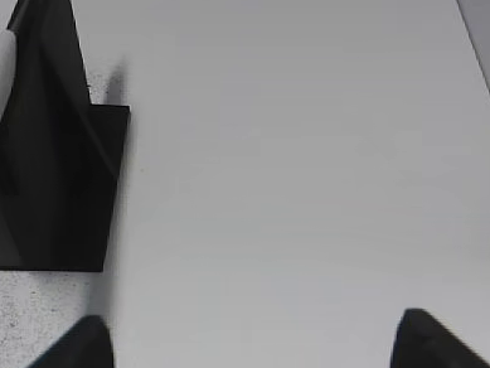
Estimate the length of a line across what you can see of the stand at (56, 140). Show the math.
True size ≈ 17.1 cm
Edges: (35, 270), (76, 28)
Apparent size = √((76 − 35)² + (270 − 28)²) = 245 px
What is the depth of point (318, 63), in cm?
54.3
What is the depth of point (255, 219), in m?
0.434
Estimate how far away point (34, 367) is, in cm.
9.5
